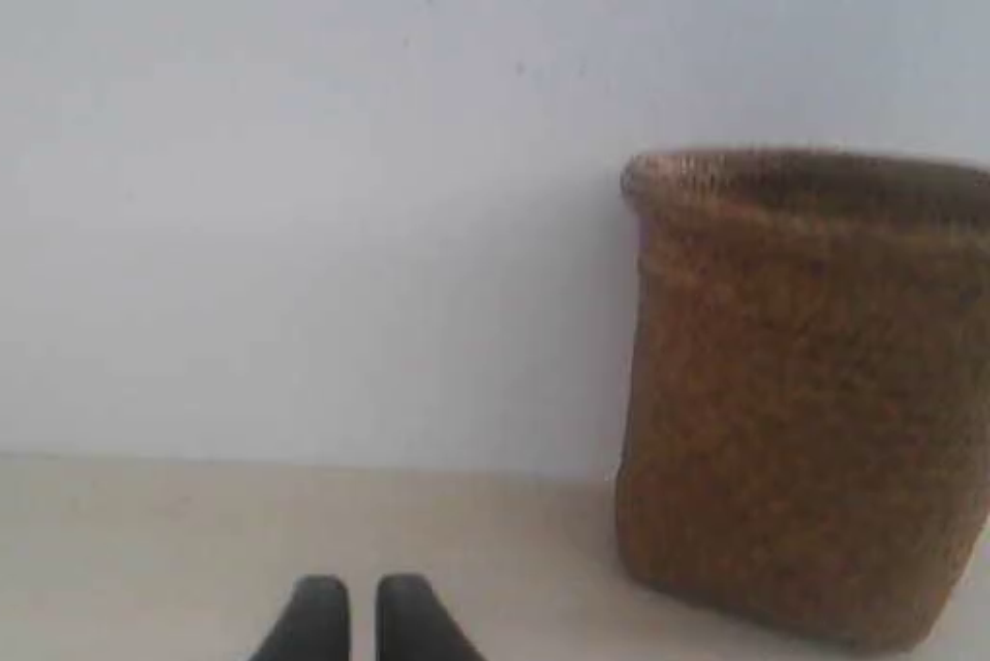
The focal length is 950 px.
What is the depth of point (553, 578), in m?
0.568
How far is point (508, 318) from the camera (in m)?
0.644
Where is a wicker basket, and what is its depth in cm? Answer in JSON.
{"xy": [806, 388], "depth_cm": 45.7}
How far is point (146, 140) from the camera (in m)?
0.596
